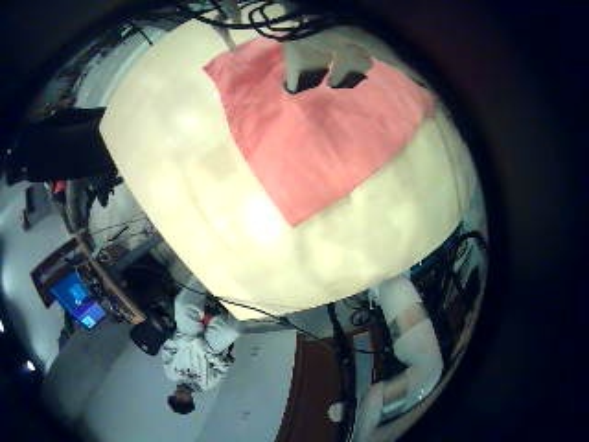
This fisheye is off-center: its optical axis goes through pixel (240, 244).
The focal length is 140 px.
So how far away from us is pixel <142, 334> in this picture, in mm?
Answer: Close to 1121 mm.
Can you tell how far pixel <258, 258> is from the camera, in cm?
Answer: The camera is 26.1 cm from pixel <258, 258>.
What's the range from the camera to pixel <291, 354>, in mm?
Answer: 1197 mm or so.
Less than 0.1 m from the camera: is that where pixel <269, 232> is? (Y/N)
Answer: N
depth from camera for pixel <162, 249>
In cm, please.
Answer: Looks like 159.0 cm.
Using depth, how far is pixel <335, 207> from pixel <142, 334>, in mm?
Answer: Approximately 1845 mm.
